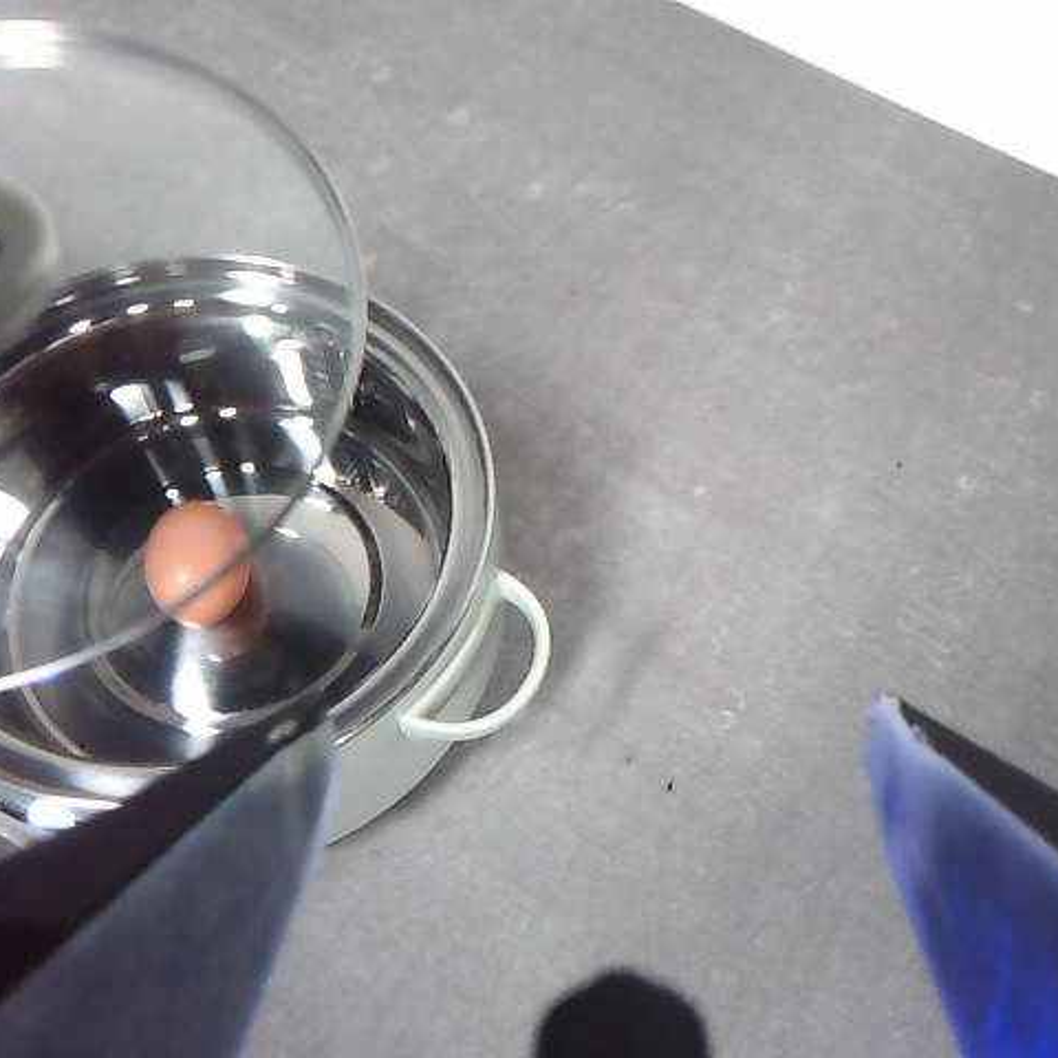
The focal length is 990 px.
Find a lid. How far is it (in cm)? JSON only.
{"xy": [95, 375], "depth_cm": 43.0}
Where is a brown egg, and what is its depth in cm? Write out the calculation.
Position in the image: (199, 534)
Endpoints: (198, 501), (198, 624)
Apparent size = 624 − 501 = 123 px
Real size ≈ 5.3 cm
Distance = focal length × real size ÷ apparent size = 990 × 5.3 ÷ 123 = 42.7 cm
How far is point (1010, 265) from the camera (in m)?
0.659
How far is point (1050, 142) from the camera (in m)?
0.693
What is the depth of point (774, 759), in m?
0.495
